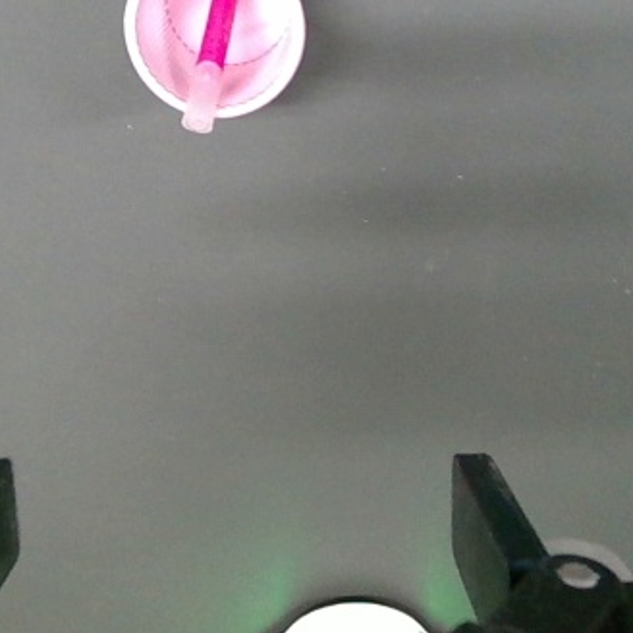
sideways and up-down end effector shift to the pink marker located at <211, 60> = 2.8 centimeters to the left, 12.6 centimeters up
the pink cup located at <267, 74> target offset from the gripper tips = 0.1 centimeters to the right, 12.2 centimeters up, 26.7 centimeters forward
